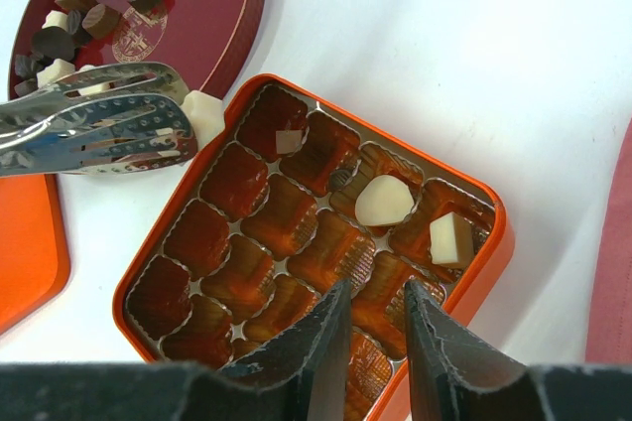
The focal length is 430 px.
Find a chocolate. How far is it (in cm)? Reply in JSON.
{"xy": [54, 45], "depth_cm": 42.5}
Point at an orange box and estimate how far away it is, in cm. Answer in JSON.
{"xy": [197, 312], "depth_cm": 26.4}
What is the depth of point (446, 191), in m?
0.214
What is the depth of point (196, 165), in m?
0.265
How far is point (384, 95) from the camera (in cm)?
29.3
